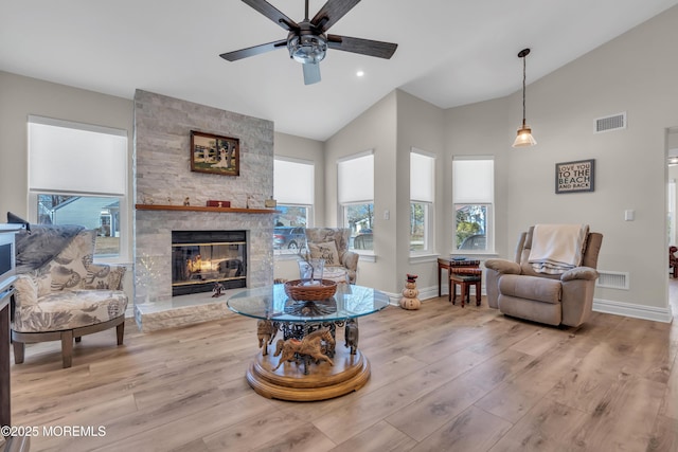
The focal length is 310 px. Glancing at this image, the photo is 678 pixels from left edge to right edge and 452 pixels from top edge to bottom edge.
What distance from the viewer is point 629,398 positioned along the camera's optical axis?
2025 mm

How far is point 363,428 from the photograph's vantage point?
173 cm

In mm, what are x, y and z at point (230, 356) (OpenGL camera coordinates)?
(-926, -1111, -2670)

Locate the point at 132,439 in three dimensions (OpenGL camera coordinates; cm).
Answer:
(-108, -112, -164)

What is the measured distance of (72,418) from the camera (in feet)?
5.99

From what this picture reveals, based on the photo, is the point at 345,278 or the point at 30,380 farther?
the point at 345,278

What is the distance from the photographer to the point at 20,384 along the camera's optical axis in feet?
7.23

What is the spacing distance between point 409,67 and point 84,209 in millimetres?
4272

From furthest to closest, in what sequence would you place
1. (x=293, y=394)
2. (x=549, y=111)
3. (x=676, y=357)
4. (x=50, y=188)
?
1. (x=549, y=111)
2. (x=50, y=188)
3. (x=676, y=357)
4. (x=293, y=394)

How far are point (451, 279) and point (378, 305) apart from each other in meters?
2.54

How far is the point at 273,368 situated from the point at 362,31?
10.6 ft

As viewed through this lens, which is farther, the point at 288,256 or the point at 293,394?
the point at 288,256

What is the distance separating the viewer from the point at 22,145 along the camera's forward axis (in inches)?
129

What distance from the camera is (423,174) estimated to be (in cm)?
487

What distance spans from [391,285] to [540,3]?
359 centimetres

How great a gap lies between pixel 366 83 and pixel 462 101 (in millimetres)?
1745

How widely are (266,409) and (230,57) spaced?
8.20ft

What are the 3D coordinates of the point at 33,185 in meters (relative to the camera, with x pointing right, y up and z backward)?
(-3.27, 0.43, -3.35)

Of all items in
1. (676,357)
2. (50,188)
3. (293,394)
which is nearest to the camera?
(293,394)

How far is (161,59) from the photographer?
3.28 meters

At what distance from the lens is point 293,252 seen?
5.27 metres

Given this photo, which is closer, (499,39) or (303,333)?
(303,333)

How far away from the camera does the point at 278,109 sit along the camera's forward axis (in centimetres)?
452
